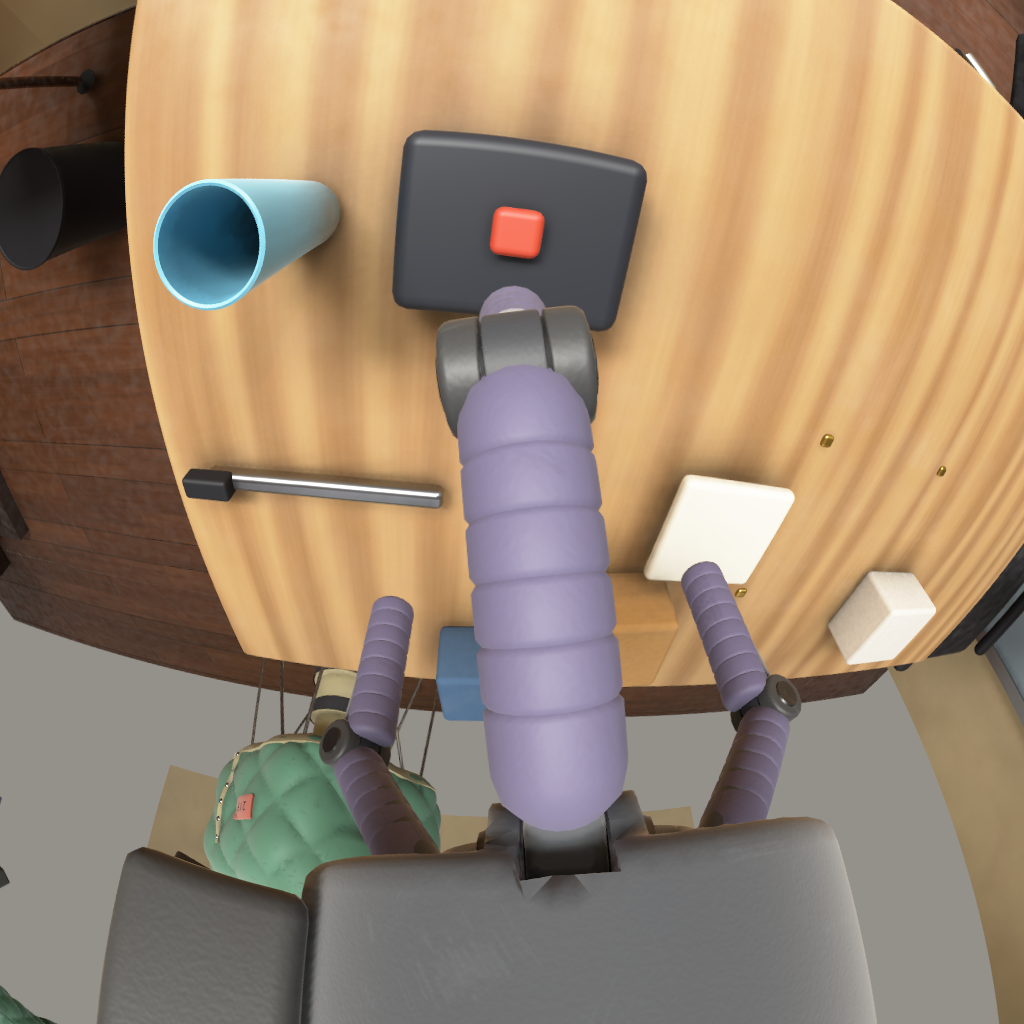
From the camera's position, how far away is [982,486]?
30.2cm

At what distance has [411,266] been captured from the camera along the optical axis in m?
0.18

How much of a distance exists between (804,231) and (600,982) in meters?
0.29

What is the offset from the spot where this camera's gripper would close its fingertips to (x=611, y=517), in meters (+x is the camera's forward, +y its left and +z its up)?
(0.180, -0.058, -0.001)

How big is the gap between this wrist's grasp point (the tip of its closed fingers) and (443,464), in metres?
0.16

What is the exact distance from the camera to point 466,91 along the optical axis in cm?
15.5

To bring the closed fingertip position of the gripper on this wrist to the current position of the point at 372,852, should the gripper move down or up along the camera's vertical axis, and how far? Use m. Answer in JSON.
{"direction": "down", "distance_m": 0.069}

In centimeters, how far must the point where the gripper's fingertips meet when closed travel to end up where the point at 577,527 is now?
9.1

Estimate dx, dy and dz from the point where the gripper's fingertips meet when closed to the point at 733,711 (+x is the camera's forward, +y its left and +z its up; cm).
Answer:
(-1.9, -5.2, -5.1)

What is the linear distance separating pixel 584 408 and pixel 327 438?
0.828 ft

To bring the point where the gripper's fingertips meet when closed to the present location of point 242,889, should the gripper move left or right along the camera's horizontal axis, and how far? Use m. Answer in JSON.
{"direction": "left", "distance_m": 0.036}

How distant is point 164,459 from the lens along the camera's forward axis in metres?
1.17

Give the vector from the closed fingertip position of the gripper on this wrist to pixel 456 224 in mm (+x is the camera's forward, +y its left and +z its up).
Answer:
(34, 29, 117)

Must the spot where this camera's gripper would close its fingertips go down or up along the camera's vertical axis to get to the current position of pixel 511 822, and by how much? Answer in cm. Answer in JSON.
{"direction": "down", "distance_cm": 2.8}

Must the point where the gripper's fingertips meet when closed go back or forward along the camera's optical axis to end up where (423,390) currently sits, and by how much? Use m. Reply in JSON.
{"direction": "forward", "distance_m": 0.119}

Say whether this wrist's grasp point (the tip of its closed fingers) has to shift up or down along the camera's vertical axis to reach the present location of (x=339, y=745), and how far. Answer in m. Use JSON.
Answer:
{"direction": "down", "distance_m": 0.058}

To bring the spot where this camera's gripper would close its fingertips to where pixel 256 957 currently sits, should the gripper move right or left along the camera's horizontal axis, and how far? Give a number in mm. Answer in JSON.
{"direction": "left", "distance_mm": 33}

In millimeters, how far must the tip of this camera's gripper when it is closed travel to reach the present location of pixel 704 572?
54

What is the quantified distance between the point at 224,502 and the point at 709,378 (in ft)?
1.06

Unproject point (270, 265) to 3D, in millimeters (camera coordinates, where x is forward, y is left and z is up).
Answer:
(128, 78, 80)
